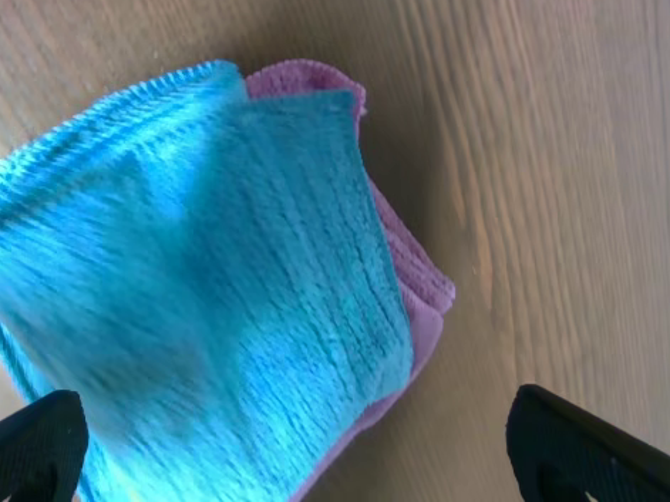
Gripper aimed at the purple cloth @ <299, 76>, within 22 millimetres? No.
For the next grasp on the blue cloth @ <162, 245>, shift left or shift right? Left.
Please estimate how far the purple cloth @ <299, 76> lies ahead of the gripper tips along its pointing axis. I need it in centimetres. Approx. 10.0 centimetres.
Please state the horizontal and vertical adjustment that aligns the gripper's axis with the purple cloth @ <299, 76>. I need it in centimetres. 0.4 centimetres right, 5.5 centimetres up.
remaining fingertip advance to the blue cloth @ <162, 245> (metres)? Approx. 0.053 metres.
